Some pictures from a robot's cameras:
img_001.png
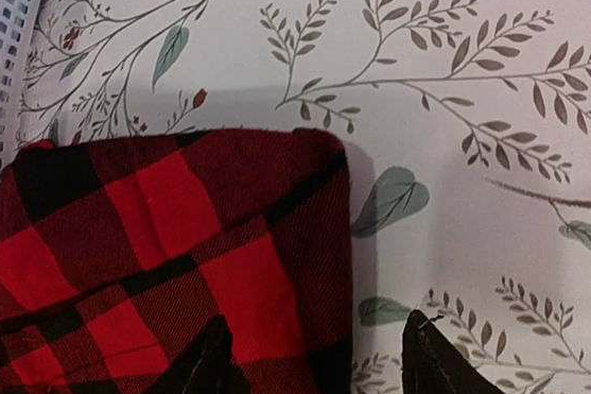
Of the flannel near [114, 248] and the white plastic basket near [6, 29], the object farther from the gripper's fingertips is the white plastic basket.
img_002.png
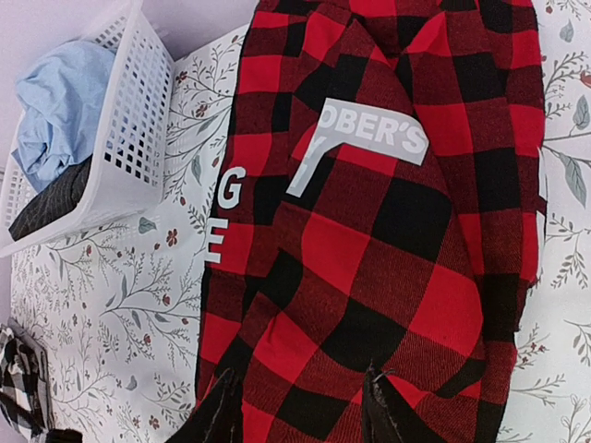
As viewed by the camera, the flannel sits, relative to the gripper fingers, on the right.
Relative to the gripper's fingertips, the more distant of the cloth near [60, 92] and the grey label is the cloth.
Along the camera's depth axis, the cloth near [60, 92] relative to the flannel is farther.
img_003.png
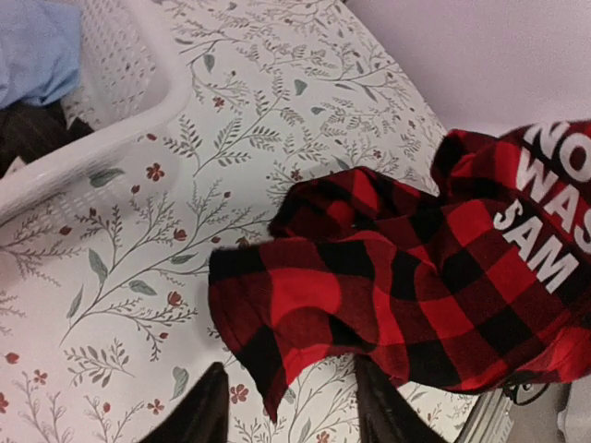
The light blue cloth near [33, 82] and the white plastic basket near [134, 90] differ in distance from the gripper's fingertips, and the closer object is the white plastic basket.
